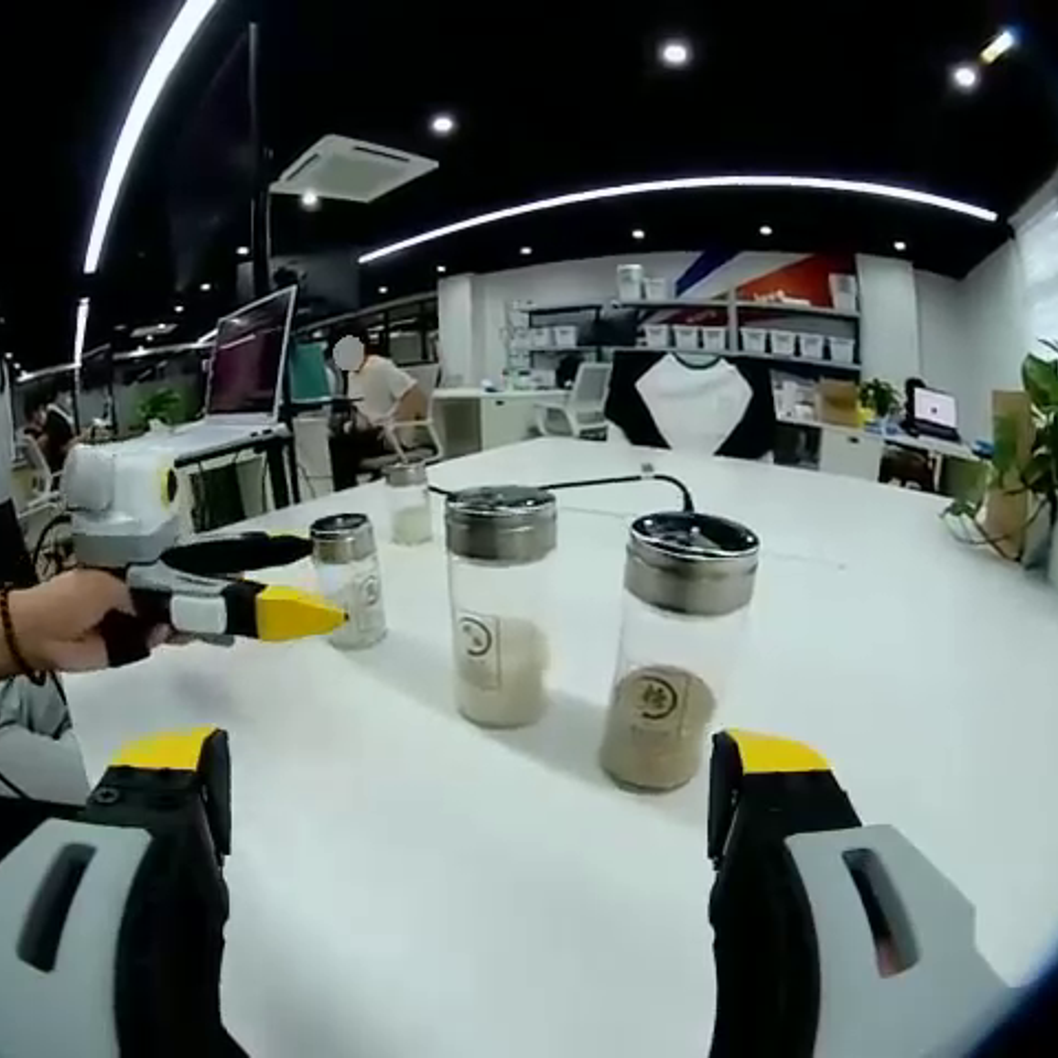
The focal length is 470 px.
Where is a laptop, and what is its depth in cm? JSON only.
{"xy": [245, 362], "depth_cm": 76.2}
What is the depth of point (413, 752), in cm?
22.0
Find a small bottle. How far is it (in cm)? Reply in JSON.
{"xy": [344, 538], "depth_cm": 29.1}
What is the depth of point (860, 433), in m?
1.862
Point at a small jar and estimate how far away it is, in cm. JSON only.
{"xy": [691, 563], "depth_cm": 14.6}
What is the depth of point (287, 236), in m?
3.633
